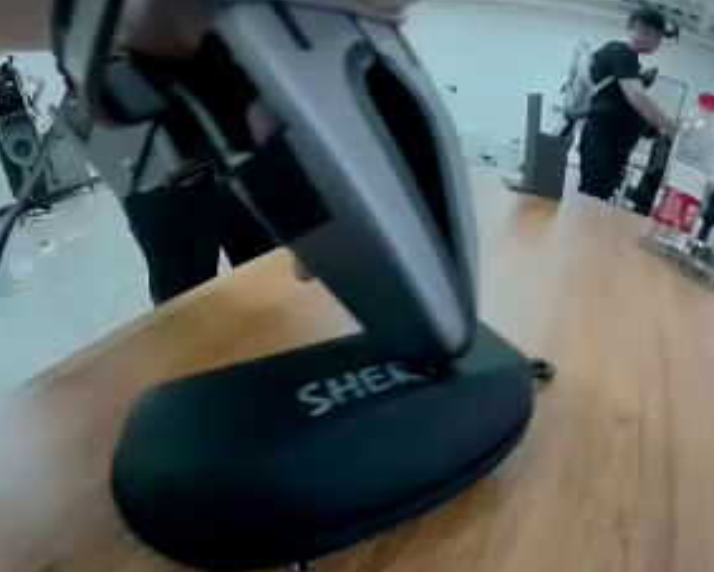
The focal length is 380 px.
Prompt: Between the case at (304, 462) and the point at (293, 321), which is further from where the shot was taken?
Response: point at (293, 321)

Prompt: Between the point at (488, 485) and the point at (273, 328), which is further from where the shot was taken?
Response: point at (273, 328)

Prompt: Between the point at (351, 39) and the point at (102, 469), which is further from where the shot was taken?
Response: point at (102, 469)

